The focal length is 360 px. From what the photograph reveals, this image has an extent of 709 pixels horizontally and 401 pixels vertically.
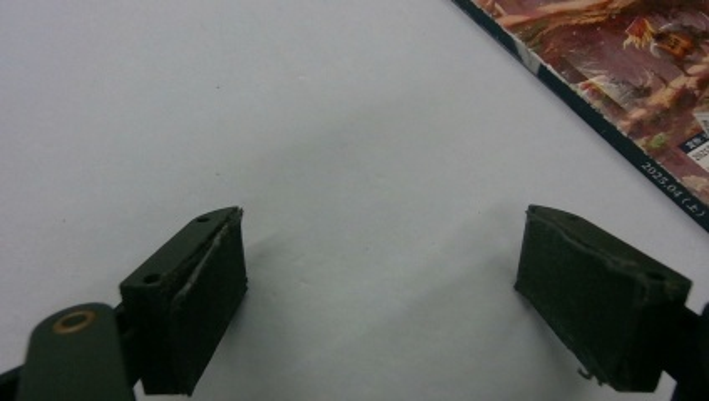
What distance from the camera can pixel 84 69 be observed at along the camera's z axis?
0.466 feet

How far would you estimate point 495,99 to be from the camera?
0.441ft

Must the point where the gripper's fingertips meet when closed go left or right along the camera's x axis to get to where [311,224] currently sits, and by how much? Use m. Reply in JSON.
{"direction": "left", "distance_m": 0.023}

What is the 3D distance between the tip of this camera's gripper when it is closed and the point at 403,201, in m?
0.009

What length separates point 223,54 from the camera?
14.6 cm

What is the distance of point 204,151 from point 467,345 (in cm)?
10.2

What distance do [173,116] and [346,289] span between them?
90 mm

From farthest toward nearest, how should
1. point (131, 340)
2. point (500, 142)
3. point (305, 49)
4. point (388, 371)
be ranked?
point (305, 49), point (500, 142), point (388, 371), point (131, 340)

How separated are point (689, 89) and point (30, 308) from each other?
0.719ft

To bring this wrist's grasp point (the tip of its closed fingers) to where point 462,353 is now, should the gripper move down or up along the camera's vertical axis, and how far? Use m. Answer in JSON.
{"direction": "down", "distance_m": 0.032}

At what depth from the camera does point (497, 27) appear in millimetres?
145

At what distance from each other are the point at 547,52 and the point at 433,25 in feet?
0.15

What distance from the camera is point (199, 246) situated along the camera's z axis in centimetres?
7.0

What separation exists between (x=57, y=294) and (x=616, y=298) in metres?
0.13

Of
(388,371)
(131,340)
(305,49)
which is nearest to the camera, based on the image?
(131,340)

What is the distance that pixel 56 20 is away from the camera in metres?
0.15

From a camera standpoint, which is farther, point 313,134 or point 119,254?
point 313,134

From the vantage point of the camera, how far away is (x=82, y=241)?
0.11 meters

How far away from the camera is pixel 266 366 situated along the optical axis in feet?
0.30

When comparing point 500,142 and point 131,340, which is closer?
point 131,340

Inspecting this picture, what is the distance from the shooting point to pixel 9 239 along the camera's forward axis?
0.11 metres

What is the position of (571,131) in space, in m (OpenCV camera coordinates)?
(0.076, -0.025, 0.127)

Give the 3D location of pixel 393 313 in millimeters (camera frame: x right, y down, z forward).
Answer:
(11, 31, 99)

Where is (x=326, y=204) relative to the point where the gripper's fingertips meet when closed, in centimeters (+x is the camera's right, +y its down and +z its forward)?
(-1.8, -0.6, 0.1)

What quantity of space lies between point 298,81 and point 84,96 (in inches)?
3.18

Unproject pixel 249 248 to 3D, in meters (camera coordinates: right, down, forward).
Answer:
(-0.031, 0.014, 0.108)

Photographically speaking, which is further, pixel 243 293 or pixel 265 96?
pixel 265 96
